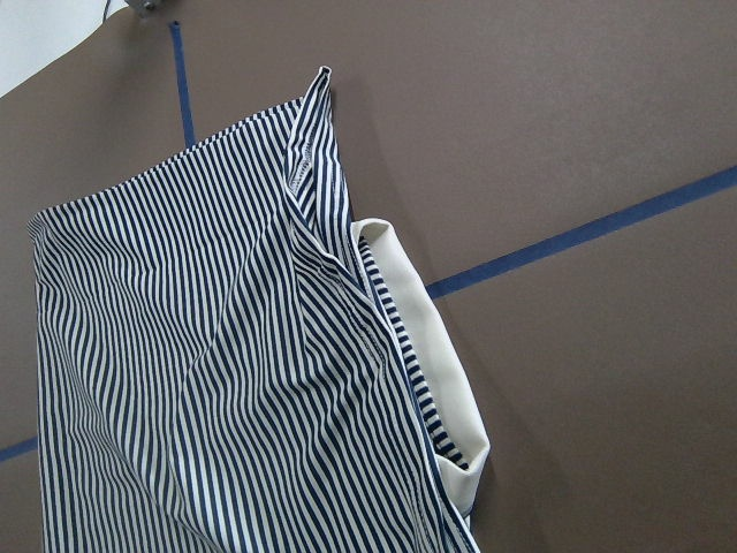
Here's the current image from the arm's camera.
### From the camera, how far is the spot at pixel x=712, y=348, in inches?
10.3 in

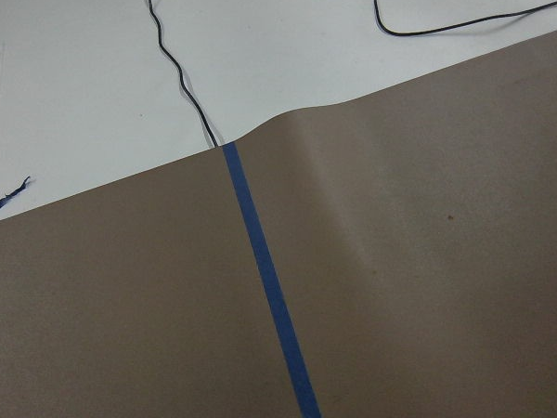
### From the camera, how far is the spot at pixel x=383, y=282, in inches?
10.3 in

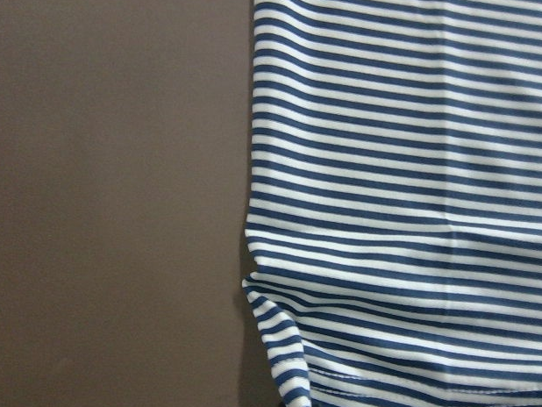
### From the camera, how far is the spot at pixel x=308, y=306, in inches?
6.3 in

